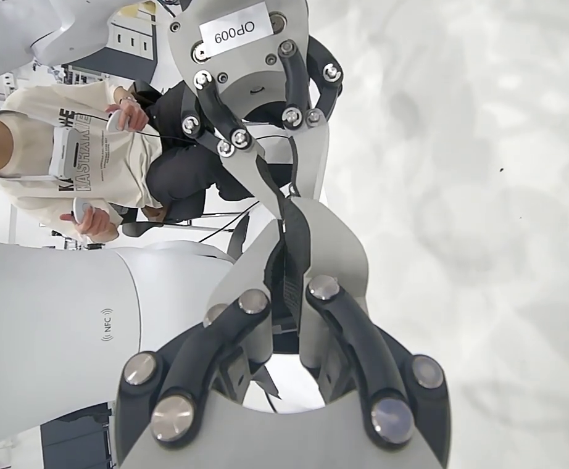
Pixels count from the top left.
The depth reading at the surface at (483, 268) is 197 mm.
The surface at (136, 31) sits 1890 mm from the camera.
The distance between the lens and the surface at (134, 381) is 70 mm.
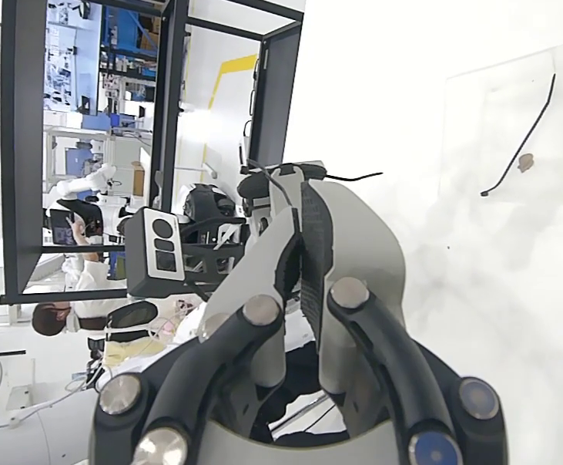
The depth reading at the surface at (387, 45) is 384 mm.
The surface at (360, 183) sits 437 mm from the camera.
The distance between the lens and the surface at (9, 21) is 689 mm.
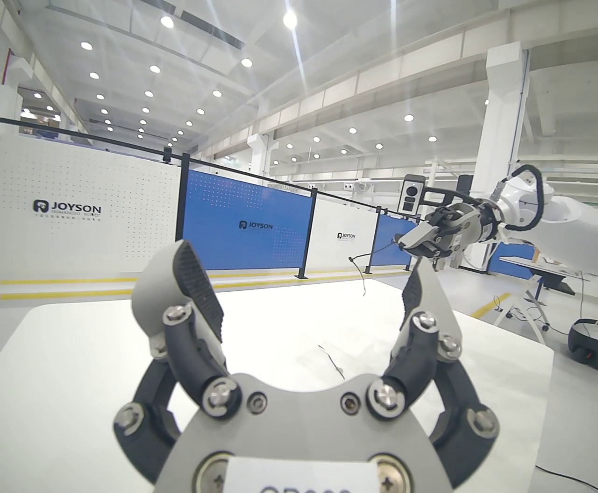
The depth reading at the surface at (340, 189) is 5780 mm.
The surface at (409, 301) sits 101 mm from the camera.
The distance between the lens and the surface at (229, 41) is 3519 mm.
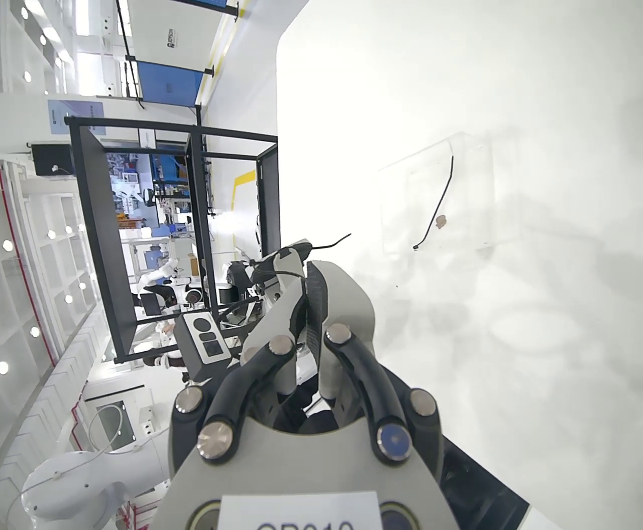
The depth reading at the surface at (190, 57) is 2367 mm.
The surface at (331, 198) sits 417 mm from the camera.
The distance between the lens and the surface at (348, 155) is 368 mm.
